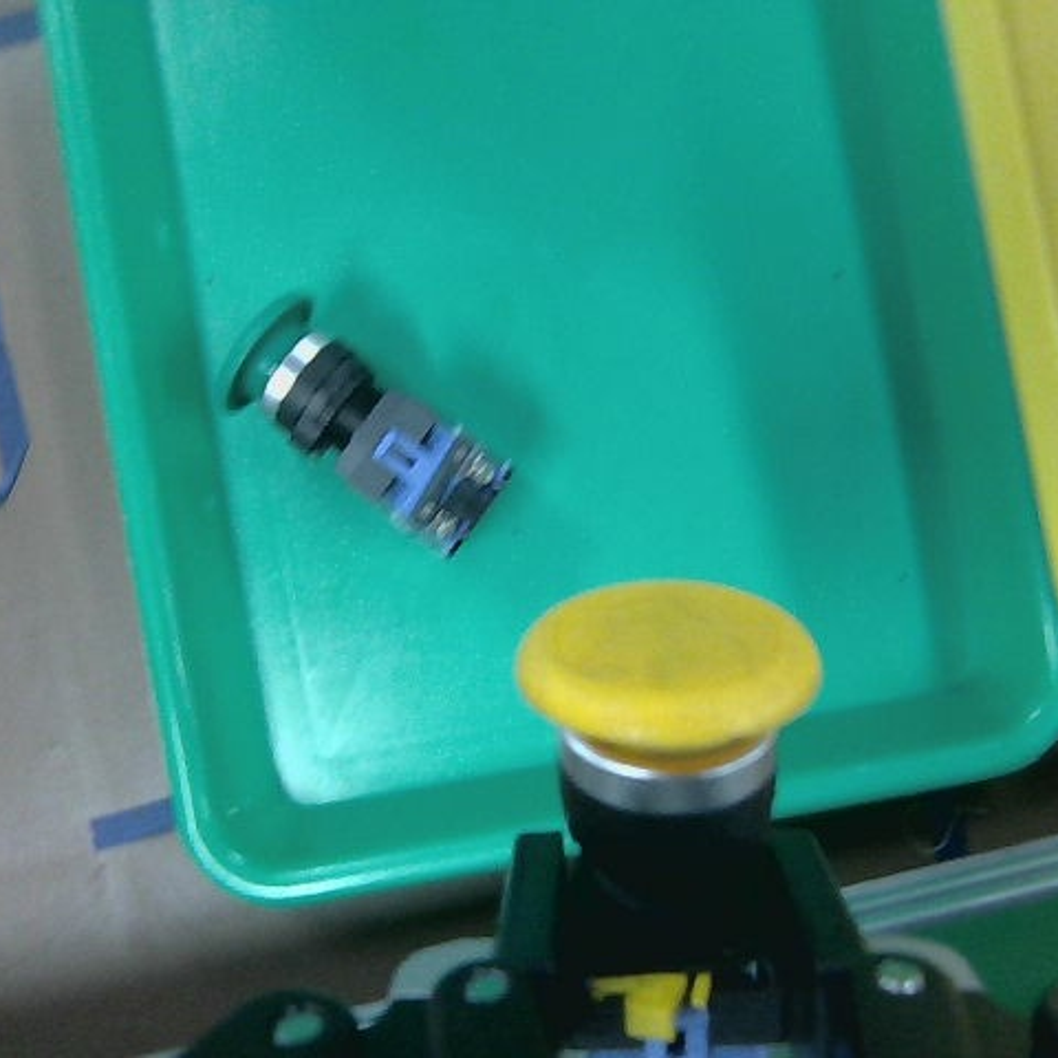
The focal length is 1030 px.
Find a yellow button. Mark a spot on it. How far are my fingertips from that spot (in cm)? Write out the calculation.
Where the fingertips would meet: pixel (661, 898), depth ≈ 16.0 cm
Yellow button: pixel (649, 666), depth ≈ 13.9 cm
Ahead = object depth - fingertip depth = 13.9 - 16.0 = -2.1 cm
Right of the fingertips ≈ -0.3 cm
Down from the fingertips ≈ -3.9 cm
Straight-line distance = √(ahead² + right² + down²) = √((-2.1)² + (-0.3)² + (-3.9)²) = 4.4 cm
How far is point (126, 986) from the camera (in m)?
0.309
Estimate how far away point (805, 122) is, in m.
0.302
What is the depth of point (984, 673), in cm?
29.6
